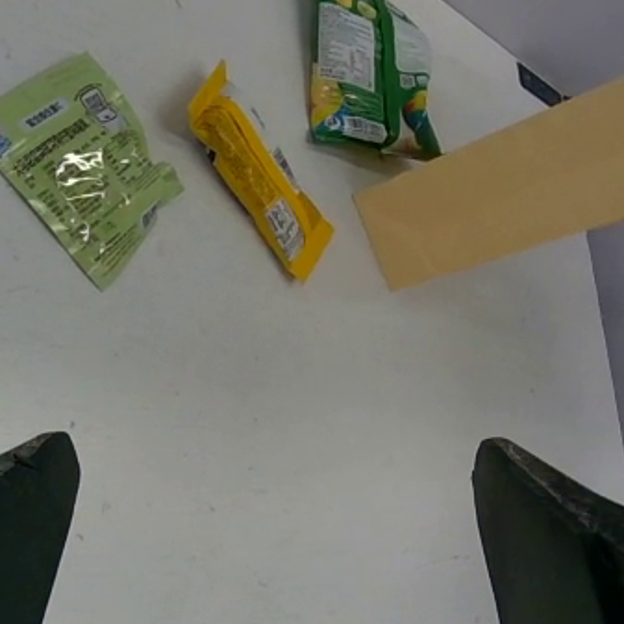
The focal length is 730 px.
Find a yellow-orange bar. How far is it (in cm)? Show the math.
Position in the image: (260, 169)
Edges: (201, 89), (317, 263)
Size in pixels = √((317 - 201)² + (263 - 89)²) = 209 px
Actual size ≈ 13.7 cm
Depth = focal length · actual size / size in pixels = 730 · 13.7 / 209 = 47.9 cm
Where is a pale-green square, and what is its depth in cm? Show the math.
Position in the image: (74, 162)
Edges: (20, 83), (148, 234)
Size in pixels = √((148 - 20)² + (234 - 83)²) = 198 px
Actual size ≈ 10.1 cm
Depth = focal length · actual size / size in pixels = 730 · 10.1 / 198 = 37.2 cm
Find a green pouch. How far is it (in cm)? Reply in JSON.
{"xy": [365, 58], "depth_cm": 55.8}
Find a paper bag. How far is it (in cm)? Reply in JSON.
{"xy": [534, 178], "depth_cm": 46.8}
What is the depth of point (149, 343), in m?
0.404
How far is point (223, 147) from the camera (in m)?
0.445
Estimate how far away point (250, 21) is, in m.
0.518
